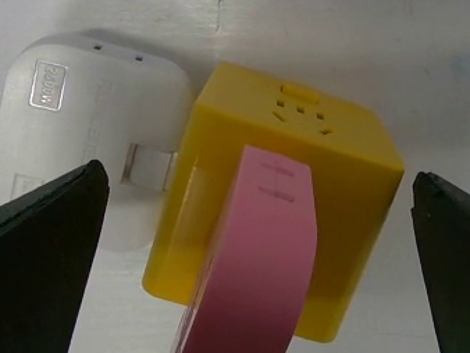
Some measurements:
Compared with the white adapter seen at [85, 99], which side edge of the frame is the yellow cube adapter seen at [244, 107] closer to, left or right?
right

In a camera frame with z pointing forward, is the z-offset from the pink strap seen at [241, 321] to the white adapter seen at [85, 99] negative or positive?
positive

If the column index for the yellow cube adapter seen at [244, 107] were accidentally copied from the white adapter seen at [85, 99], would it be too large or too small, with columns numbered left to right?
too small

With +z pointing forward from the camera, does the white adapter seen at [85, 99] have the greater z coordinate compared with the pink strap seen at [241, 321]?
yes

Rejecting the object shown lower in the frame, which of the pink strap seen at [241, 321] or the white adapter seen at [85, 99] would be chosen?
the white adapter

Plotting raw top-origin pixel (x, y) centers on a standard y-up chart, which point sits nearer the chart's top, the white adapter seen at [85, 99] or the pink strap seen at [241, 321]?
the pink strap

